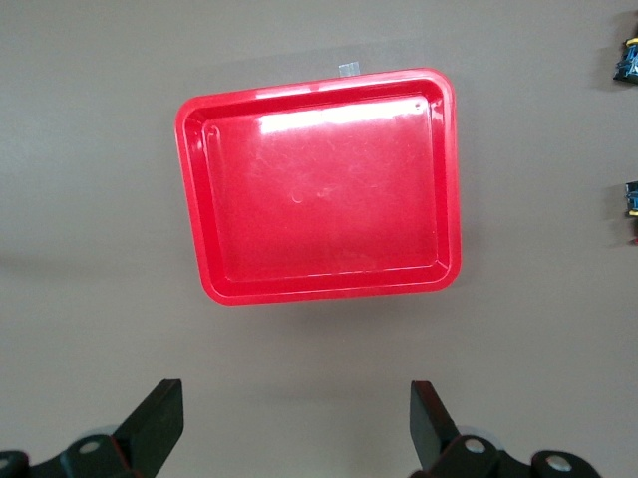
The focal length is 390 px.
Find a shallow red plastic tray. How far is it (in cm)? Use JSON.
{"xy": [322, 183], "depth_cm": 49.2}
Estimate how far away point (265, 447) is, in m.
0.583
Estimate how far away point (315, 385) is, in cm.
55.4
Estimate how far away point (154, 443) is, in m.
0.125
